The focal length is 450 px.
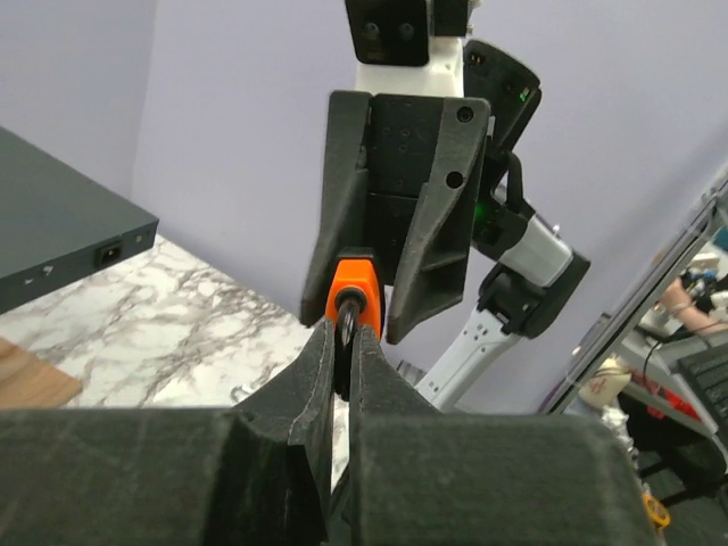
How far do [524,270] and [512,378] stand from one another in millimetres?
492

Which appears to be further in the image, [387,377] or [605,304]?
[605,304]

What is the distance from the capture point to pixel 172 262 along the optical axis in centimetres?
97.5

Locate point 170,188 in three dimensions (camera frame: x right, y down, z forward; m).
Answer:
(-0.451, -0.207, 1.015)

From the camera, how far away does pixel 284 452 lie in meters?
0.046

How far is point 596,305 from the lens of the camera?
802 millimetres

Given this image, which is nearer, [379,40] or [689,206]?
[379,40]

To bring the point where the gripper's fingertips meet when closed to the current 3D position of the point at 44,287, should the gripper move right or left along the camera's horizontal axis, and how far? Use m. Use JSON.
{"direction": "left", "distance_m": 0.291}

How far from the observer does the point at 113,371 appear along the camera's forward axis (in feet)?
2.270

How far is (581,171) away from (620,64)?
161 millimetres

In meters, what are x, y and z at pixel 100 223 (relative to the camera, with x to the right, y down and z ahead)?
(-0.281, -0.058, 0.467)

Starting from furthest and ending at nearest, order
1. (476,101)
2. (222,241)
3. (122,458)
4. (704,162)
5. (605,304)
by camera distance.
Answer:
1. (222,241)
2. (605,304)
3. (704,162)
4. (476,101)
5. (122,458)

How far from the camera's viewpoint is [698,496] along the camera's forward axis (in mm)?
1576

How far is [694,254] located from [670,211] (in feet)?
0.252

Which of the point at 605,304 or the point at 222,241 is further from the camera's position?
the point at 222,241

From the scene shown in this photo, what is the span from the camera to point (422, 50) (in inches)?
8.92

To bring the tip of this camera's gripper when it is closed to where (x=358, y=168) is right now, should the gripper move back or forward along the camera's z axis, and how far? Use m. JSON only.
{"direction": "forward", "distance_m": 0.068}

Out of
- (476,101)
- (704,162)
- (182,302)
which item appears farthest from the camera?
(182,302)

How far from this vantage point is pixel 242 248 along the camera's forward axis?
1.013 m

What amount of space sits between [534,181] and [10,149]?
0.739m

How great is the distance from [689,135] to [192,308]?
2.956 feet

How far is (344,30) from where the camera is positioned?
765 mm

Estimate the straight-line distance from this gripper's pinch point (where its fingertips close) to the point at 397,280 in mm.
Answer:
40

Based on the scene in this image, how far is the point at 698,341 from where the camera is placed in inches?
26.69

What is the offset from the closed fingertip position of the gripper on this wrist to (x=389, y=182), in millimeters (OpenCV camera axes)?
(18, -70, 87)

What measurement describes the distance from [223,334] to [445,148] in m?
0.736

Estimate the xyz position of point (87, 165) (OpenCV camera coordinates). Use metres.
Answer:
(-0.570, -0.230, 0.897)
